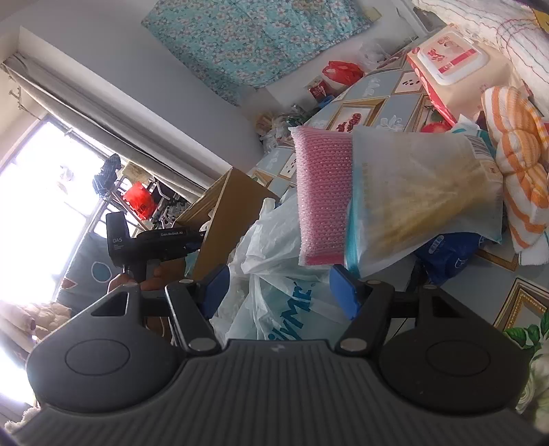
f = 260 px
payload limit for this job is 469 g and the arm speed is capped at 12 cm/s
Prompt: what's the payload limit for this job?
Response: the payload limit is 469 g.

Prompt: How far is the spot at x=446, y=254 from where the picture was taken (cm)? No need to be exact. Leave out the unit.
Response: 18

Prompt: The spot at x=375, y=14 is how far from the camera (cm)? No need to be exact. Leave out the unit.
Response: 106

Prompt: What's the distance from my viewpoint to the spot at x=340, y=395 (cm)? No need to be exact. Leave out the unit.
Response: 4

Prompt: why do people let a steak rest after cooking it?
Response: resting helps the meat hold on to its juices when you cut it.

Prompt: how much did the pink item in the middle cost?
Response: can't tell from a photo

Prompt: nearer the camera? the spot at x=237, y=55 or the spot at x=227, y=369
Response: spot at x=227, y=369

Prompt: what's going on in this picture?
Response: a tilted view past a dark gripper shows a cluttered surface with plastic bags, packages and a cardboard box, with a bright window off to the left.

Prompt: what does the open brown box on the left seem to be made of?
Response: it looks like it's made of cardboard.

